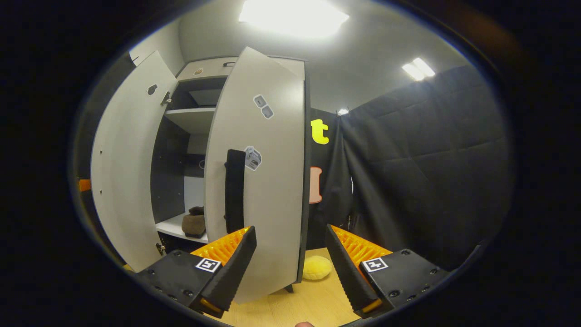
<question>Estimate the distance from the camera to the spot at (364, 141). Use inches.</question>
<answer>Depth: 39.8 in.</answer>
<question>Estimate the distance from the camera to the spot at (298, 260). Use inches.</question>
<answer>Depth: 14.0 in.</answer>
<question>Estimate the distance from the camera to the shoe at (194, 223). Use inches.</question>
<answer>Depth: 12.6 in.</answer>
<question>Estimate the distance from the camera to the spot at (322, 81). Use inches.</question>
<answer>Depth: 42.8 in.</answer>
